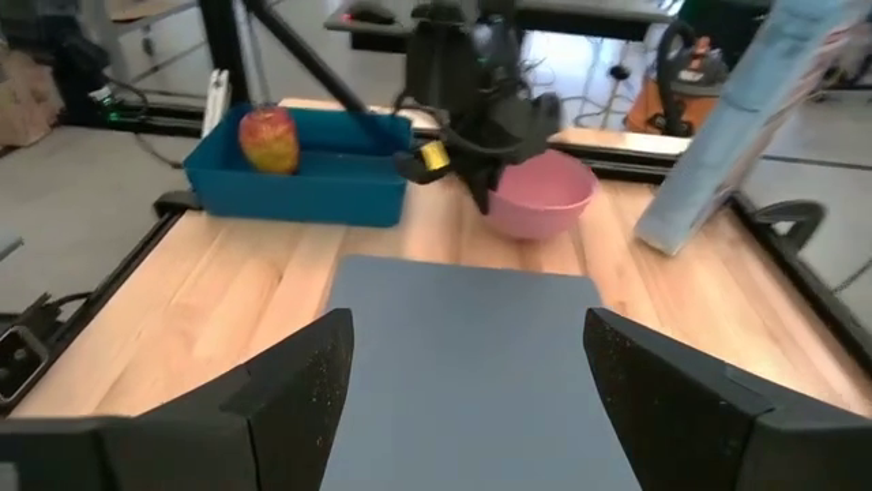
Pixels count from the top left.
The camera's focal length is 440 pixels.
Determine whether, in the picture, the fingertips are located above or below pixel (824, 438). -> Above
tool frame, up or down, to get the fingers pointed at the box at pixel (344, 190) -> Down
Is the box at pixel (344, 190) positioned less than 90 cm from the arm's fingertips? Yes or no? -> Yes
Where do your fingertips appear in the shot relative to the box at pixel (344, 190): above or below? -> Below
